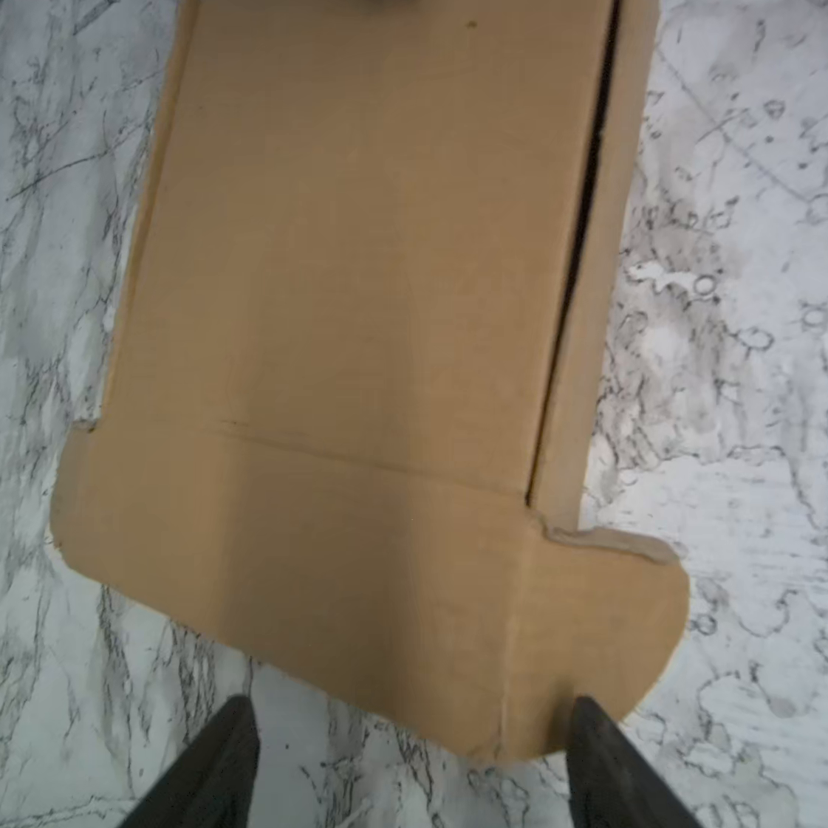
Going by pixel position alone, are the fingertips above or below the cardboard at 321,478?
Below.
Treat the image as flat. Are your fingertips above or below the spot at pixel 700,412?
Below.
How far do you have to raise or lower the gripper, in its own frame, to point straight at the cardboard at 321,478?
Up: 2.9 centimetres.
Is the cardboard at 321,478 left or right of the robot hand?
Left.
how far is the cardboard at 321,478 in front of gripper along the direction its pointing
Roughly 3.6 centimetres.
